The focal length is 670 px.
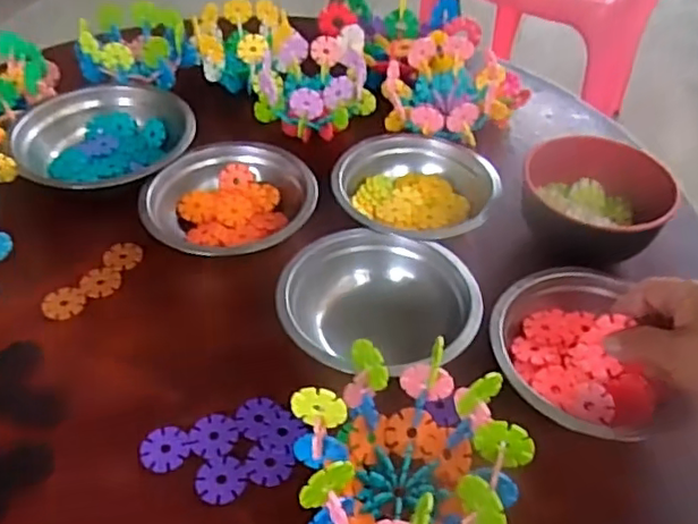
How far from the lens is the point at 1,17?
6.213 feet

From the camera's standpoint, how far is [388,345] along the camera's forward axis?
52.0 centimetres

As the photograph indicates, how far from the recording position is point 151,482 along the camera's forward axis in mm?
429

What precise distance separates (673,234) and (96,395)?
51.0 cm

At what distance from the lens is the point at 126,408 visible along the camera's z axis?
46.5 centimetres

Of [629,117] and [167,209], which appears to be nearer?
[167,209]

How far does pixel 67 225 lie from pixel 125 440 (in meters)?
0.250

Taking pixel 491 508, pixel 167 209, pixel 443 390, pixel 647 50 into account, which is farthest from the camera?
pixel 647 50

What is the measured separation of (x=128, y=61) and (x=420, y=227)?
0.338m

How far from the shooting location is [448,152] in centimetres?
59.6

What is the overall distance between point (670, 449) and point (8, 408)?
447 millimetres

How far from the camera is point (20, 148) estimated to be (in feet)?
2.002

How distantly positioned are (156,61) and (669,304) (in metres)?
0.532

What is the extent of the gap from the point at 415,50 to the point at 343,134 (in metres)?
0.109

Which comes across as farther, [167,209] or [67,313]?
[167,209]

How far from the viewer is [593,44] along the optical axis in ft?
3.975

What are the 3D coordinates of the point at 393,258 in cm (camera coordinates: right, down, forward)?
(3.4, -0.3, 51.4)

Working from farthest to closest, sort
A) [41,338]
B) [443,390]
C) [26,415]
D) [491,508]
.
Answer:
[41,338] > [26,415] > [443,390] > [491,508]

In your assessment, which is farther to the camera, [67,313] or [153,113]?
[153,113]

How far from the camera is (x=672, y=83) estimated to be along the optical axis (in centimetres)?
149.8

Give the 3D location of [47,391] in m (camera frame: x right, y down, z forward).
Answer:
(-0.212, 0.091, 0.473)

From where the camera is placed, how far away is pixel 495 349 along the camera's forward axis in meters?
0.458

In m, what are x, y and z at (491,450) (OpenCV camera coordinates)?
(0.077, 0.102, 0.364)
